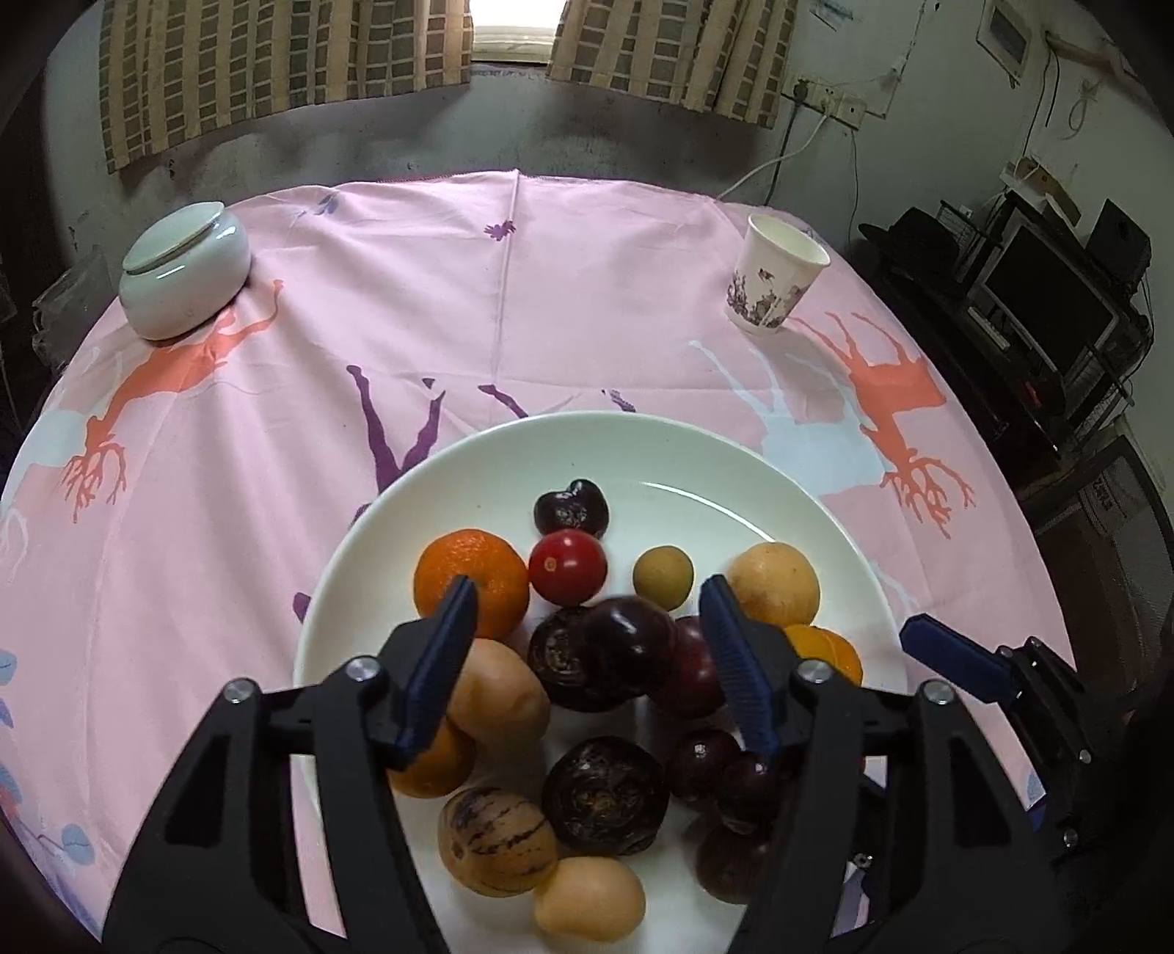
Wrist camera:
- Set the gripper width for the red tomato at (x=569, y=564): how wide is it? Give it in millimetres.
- 29 mm.
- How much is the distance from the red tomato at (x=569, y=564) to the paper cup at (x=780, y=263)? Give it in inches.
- 10.4 in.
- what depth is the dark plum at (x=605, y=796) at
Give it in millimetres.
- 121 mm.
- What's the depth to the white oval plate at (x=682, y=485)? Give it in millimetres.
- 218 mm.
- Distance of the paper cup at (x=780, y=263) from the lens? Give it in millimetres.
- 283 mm.
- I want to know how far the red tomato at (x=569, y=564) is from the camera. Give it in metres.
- 0.162 m.
